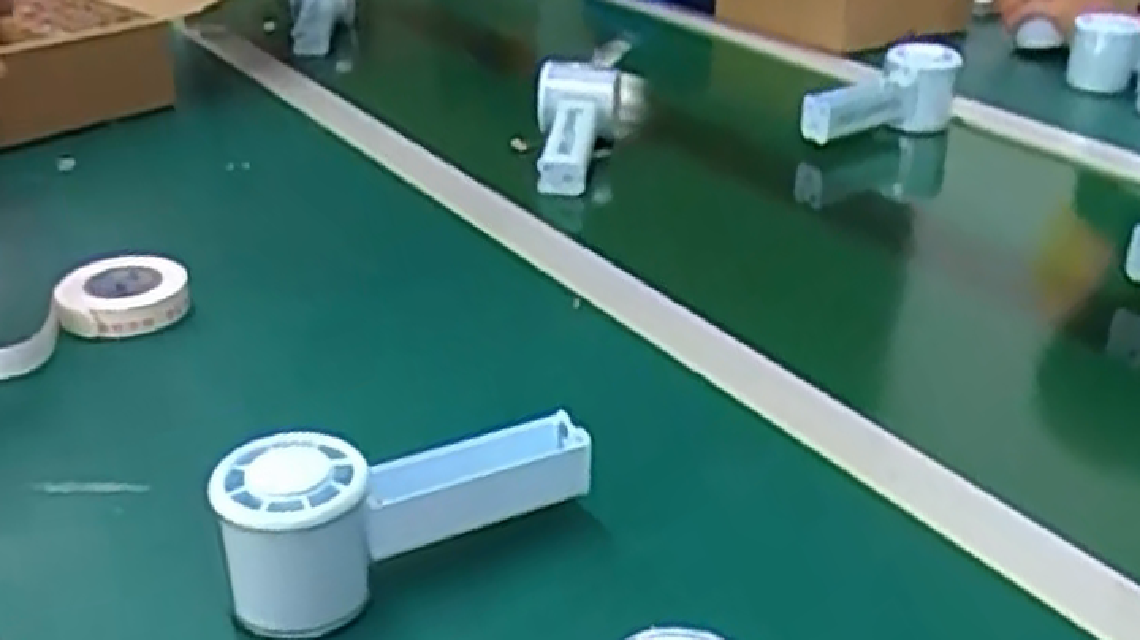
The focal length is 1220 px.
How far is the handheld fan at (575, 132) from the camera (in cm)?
91.8
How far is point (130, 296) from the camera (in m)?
0.670
